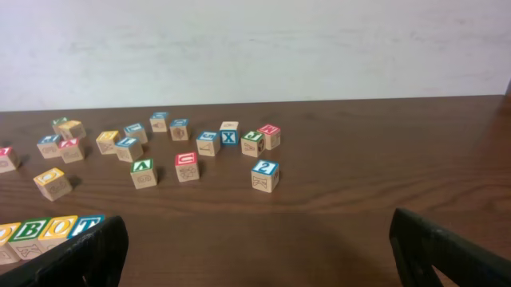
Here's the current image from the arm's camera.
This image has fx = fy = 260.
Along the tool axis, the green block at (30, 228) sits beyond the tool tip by 14.0 centimetres.
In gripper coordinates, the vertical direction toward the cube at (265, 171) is down.
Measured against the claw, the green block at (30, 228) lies left.
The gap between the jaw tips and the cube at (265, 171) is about 24.9 centimetres.
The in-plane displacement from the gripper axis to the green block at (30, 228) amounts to 24.1 centimetres left and 12.9 centimetres down.
